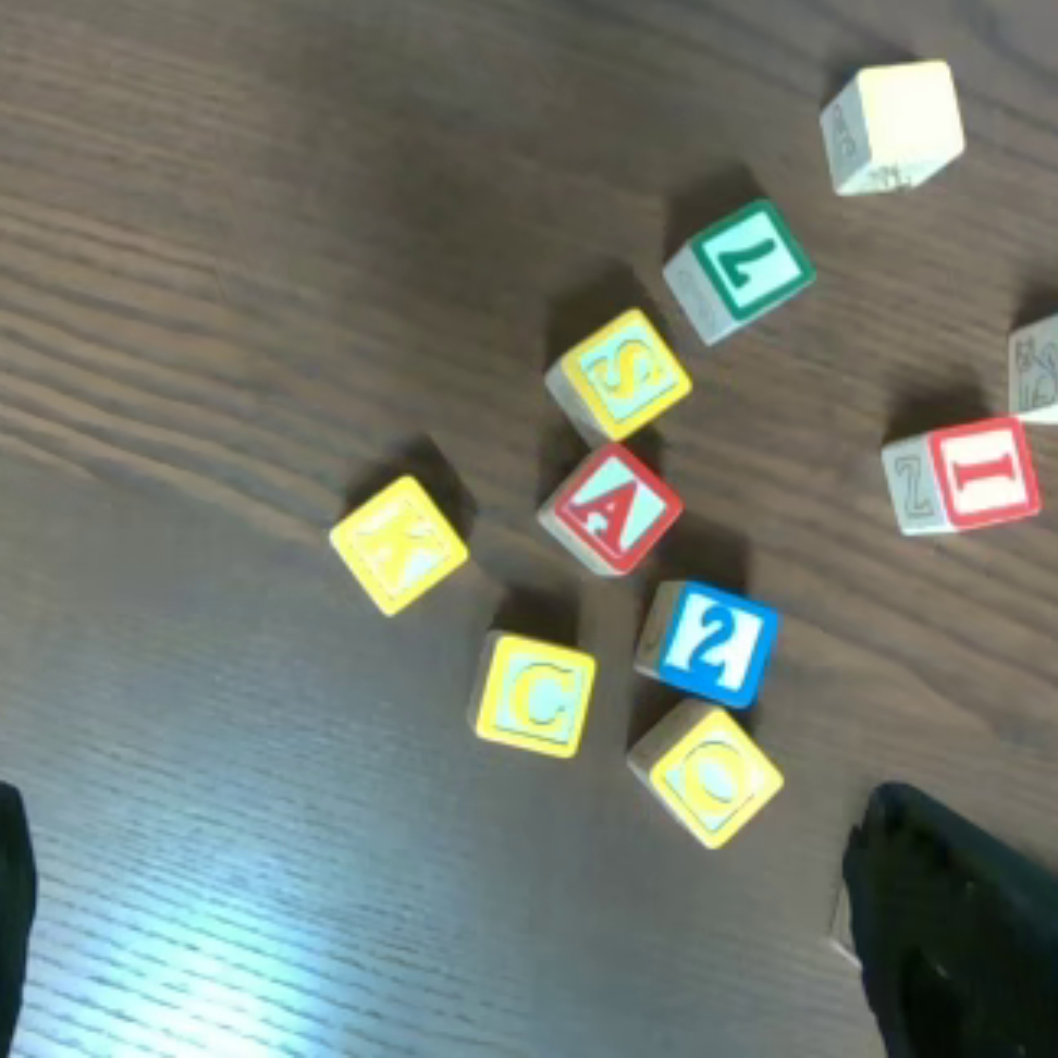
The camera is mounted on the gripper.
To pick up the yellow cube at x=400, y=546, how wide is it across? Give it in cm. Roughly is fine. Around 3 cm
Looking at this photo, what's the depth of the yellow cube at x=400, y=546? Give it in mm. Around 305 mm
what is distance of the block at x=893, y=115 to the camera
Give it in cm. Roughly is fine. Around 33 cm
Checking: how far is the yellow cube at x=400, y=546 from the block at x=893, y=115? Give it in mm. Around 202 mm
